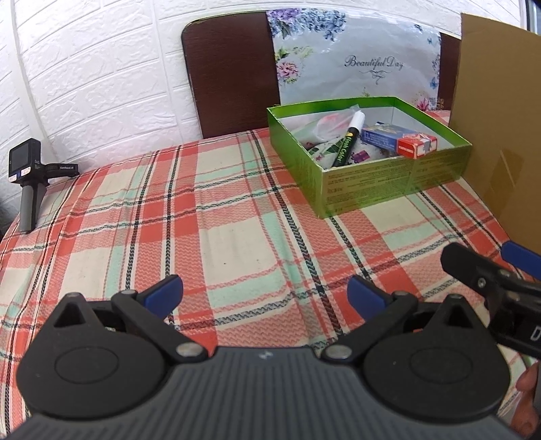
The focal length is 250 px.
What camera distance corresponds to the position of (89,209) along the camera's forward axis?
1.136 feet

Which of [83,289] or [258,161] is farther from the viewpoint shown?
[258,161]

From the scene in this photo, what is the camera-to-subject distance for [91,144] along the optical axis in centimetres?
44.7

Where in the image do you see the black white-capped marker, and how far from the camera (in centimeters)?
[347,144], 28.3 centimeters

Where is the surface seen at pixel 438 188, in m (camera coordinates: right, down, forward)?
(0.258, -0.046, 0.310)

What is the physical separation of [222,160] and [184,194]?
0.098 metres

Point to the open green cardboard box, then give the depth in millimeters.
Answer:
(389, 176), 270 millimeters

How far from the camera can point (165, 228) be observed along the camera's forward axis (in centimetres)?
30.3

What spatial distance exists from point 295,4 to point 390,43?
234 millimetres

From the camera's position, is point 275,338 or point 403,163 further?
point 403,163

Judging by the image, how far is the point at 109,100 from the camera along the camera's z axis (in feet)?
1.326

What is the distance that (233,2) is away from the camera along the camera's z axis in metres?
0.342

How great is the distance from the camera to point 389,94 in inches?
19.81

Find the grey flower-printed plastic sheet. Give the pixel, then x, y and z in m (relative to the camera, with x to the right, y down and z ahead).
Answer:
(358, 64), at (0.205, -0.335, 0.447)

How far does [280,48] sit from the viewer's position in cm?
40.0

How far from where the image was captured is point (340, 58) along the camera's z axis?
43.3 centimetres

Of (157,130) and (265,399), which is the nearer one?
(265,399)

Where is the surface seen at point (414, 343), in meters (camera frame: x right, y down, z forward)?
(0.043, 0.035, 0.056)

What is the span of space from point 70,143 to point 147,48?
0.890 ft

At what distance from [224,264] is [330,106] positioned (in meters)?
0.331
